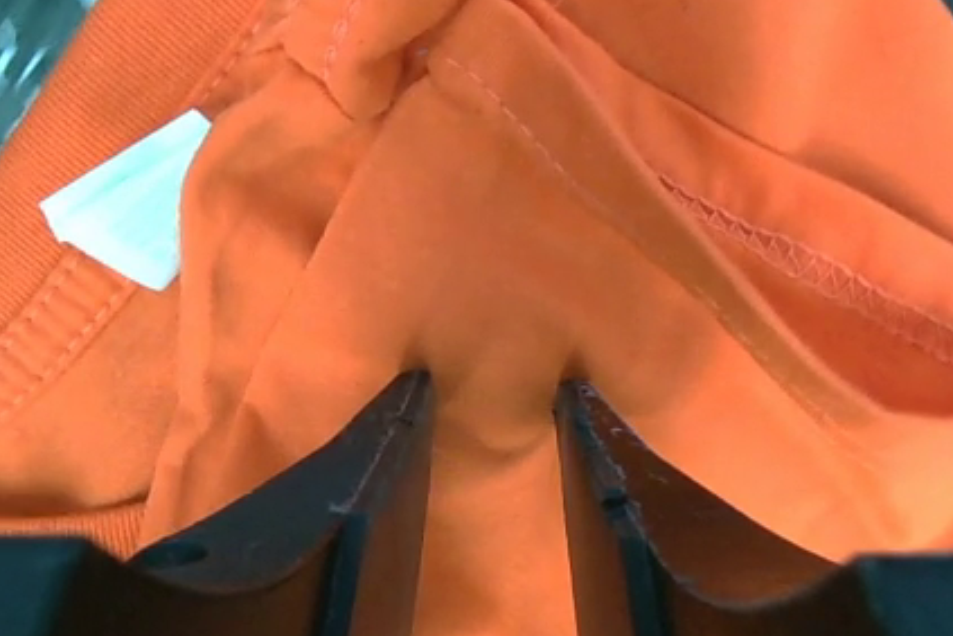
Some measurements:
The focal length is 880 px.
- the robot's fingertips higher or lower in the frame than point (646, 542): higher
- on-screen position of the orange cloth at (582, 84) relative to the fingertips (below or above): above
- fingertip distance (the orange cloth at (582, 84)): 2.1 in
